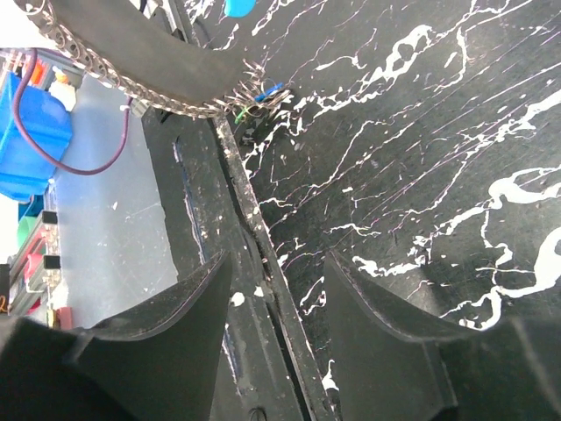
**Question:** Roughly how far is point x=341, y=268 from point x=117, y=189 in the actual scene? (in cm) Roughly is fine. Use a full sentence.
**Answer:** A string stretched from point x=341, y=268 to point x=117, y=189 would measure 53 cm.

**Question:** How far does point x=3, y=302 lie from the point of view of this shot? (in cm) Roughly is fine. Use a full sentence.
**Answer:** The z-distance from the camera to point x=3, y=302 is 83 cm.

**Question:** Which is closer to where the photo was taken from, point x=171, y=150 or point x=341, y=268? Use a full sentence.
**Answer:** For point x=171, y=150 versus point x=341, y=268, closer to the camera is point x=341, y=268.

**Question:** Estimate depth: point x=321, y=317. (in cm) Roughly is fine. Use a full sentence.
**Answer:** The camera's distance to point x=321, y=317 comes out to 28 cm.

